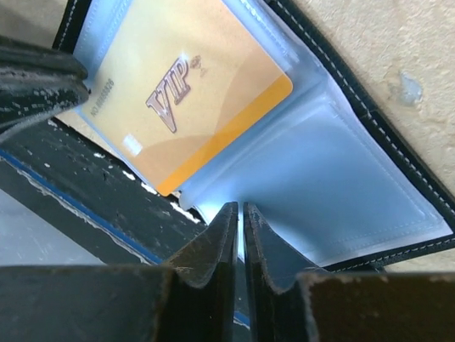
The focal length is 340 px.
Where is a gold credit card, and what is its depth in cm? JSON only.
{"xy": [186, 79], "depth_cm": 11.1}
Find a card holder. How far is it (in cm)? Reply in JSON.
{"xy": [329, 173], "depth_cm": 11.5}
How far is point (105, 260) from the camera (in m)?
0.249
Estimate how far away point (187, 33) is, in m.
0.102
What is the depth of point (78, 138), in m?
0.184
